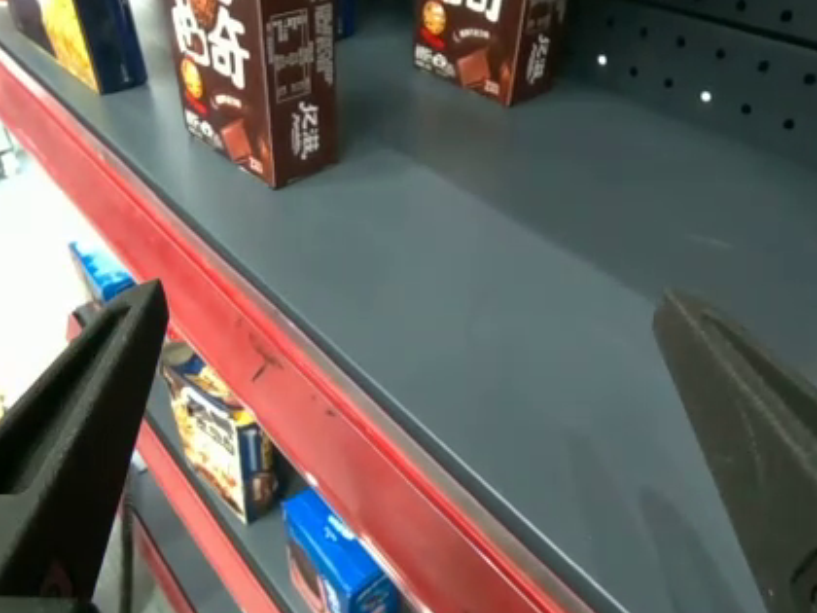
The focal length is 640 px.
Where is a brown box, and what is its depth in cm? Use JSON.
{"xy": [487, 12], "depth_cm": 40.0}
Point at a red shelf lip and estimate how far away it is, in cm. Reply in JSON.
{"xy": [500, 608], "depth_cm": 20.5}
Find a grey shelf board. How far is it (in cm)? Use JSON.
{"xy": [471, 257], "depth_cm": 30.3}
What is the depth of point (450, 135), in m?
0.393
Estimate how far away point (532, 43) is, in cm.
40.7
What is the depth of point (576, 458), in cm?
22.2
